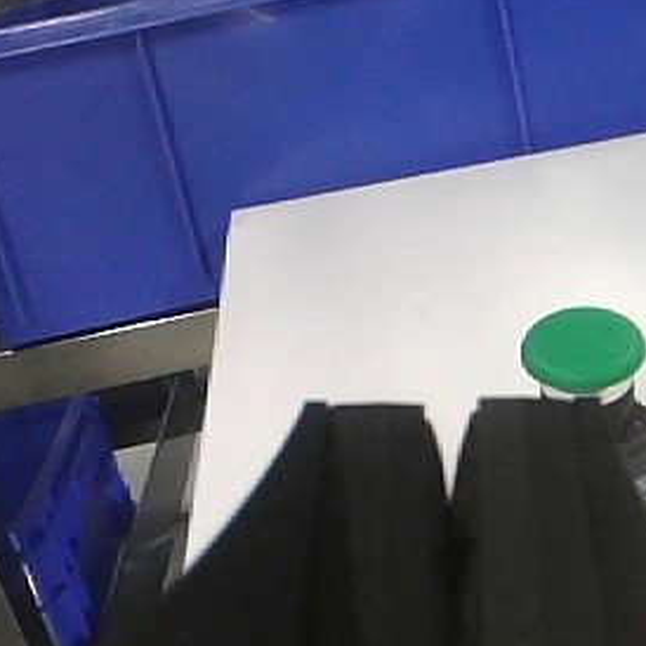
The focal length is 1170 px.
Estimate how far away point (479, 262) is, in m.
0.54
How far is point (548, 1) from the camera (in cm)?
62.7
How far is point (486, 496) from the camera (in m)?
0.09
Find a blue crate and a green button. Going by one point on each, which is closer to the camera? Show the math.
Blue crate: pixel (548, 22), depth: about 63.1 cm
Green button: pixel (583, 352), depth: about 33.7 cm
Depths: 33.7 < 63.1
Closer to the camera: green button
